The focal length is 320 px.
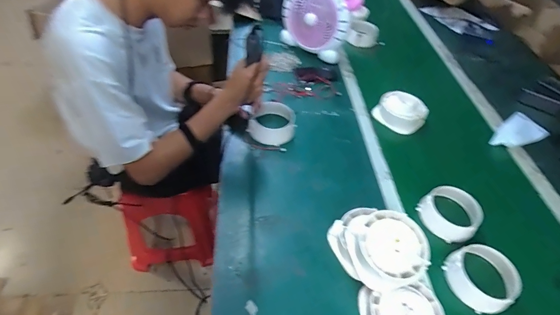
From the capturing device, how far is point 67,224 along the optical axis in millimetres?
1592

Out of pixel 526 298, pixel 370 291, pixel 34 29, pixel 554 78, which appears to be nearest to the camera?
pixel 370 291

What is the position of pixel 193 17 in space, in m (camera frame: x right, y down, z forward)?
(-0.197, -0.318, 0.726)

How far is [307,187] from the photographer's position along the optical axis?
2.629ft

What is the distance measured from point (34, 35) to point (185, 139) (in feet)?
6.111

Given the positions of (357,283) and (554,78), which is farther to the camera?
(554,78)

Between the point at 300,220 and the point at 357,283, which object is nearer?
the point at 357,283

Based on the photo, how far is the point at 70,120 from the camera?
784mm

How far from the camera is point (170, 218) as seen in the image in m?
1.543

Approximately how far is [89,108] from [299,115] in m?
0.540

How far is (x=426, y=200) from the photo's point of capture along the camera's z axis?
2.530 ft

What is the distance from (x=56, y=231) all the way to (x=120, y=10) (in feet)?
4.342

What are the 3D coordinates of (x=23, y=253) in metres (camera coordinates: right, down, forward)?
(-1.176, 0.443, 1.489)

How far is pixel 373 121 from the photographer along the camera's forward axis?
101.2 cm

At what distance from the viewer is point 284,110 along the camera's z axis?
944mm

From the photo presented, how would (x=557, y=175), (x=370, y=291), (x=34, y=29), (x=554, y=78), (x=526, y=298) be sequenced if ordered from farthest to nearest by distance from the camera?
(x=34, y=29) → (x=554, y=78) → (x=557, y=175) → (x=526, y=298) → (x=370, y=291)

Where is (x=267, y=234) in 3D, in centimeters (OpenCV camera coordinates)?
(-2.8, 16.9, 70.8)

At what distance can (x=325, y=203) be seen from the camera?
0.768 metres

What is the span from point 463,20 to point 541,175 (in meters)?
0.957

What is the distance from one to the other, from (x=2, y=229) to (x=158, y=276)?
32.55 inches

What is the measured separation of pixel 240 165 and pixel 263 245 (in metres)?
0.238

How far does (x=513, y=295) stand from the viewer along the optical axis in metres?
0.618

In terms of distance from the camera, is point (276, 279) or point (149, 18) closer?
point (276, 279)
